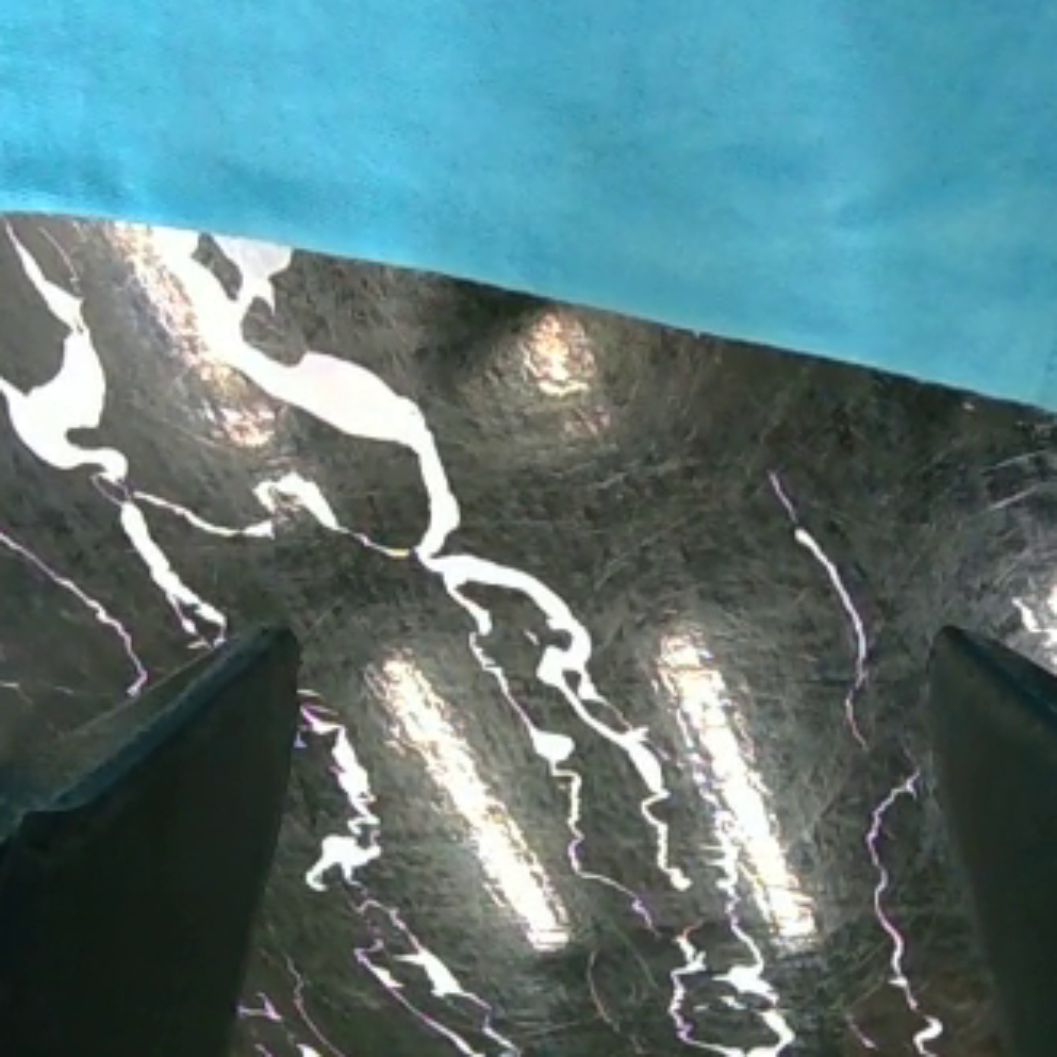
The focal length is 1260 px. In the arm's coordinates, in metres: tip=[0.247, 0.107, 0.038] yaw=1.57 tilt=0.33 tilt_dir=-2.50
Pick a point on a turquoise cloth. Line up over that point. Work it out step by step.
Turquoise cloth: pixel (905, 43)
Spot straight below the gripper: (655, 510)
Offset right in the image ≈ 0.027 m
Offset up in the image ≈ 0.066 m
Image right, in the arm's axes = (cos(yaw), sin(yaw)) = (cos(1.57), sin(1.57)) = (0.001, 1.000)
Image up, in the arm's axes = (-sin(yaw), cos(yaw)) = (-1.000, 0.001)
Move = offset right × image right + offset up × image up = 0.027 × (0.001, 1.000) + 0.066 × (-1.000, 0.001) = (-0.066, 0.027) m
Goal = tip + move = (0.247, 0.107) + (-0.066, 0.027) = (0.181, 0.134) m
Length of the move = √((-0.066)² + 0.027²) = 0.071 m
Already lined up (within 0.02 m)? 0.071 ≥ 0.02, so no
